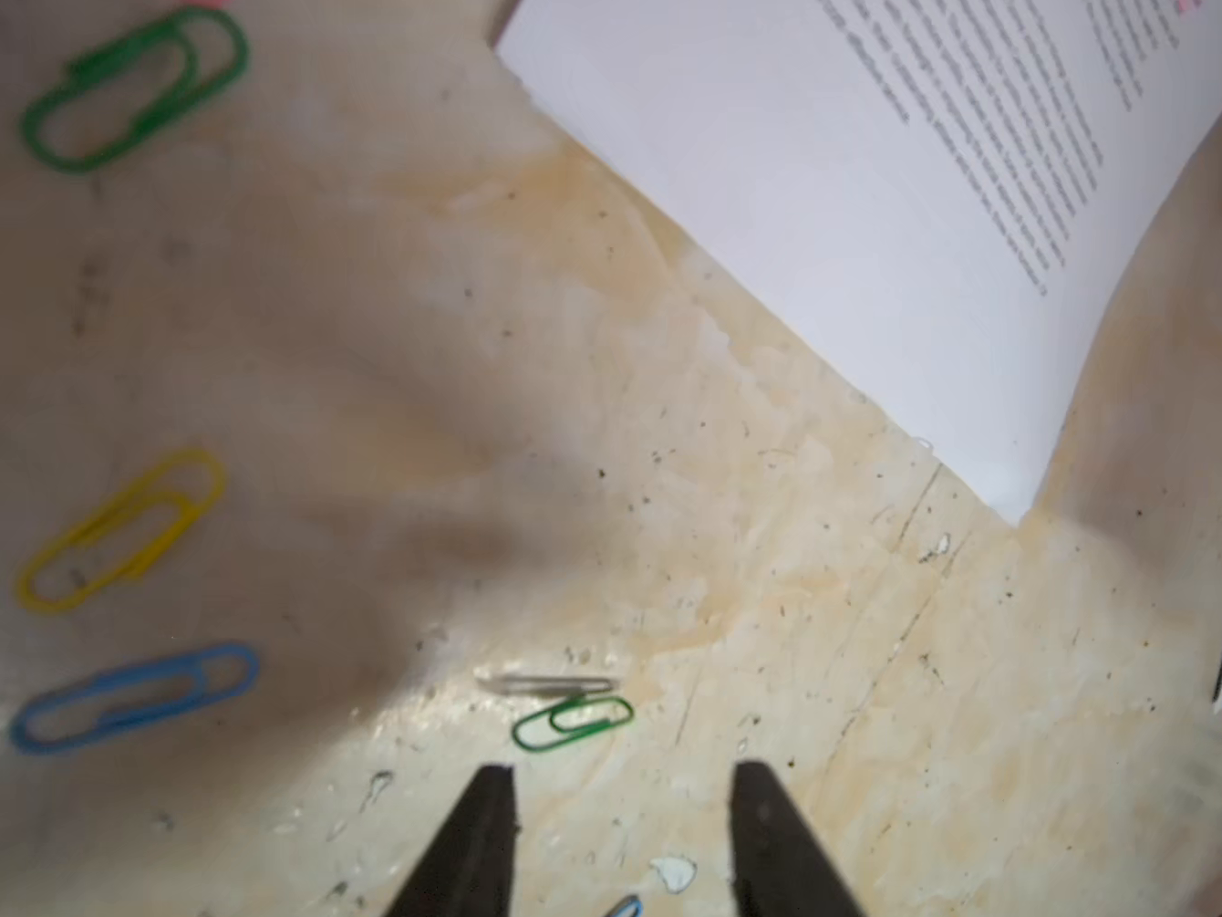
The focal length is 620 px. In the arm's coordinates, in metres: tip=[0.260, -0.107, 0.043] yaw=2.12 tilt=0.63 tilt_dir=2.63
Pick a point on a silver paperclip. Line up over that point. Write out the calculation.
Silver paperclip: at (545, 684)
Where the gripper would land: (529, 692)
Error right in the image ≈ 0.004 m
Error up in the image ≈ 0.001 m
Image right, in the arm's axes = (cos(yaw), sin(yaw)) = (cos(2.12), sin(2.12)) = (-0.522, 0.853)
Image up, in the arm's axes = (-sin(yaw), cos(yaw)) = (-0.853, -0.522)
Move = error right * image right + error up * image up = 0.004 * (-0.522, 0.853) + 0.001 * (-0.853, -0.522) = (-0.003, 0.003) m
New position = tip + move = (0.260, -0.107) + (-0.003, 0.003) = (0.257, -0.104) m
Length of the move = sqrt((-0.003)^2 + 0.003^2) = 0.004 m
Lined up to begin with (within 0.02 m)? 0.004 < 0.02, so yes
